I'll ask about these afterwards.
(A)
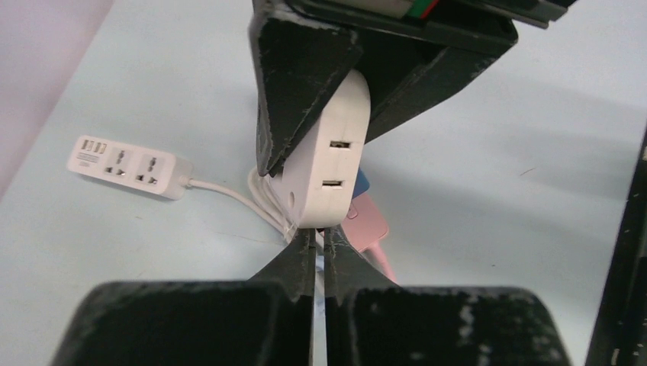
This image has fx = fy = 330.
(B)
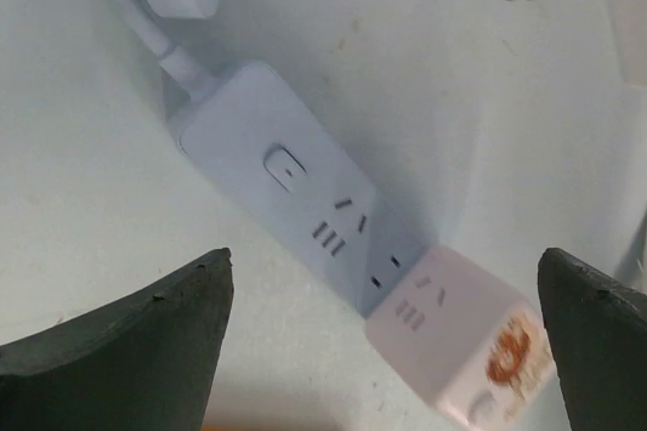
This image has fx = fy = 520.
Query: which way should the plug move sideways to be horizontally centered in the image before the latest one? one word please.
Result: right
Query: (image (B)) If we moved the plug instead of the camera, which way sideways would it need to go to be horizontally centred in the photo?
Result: left
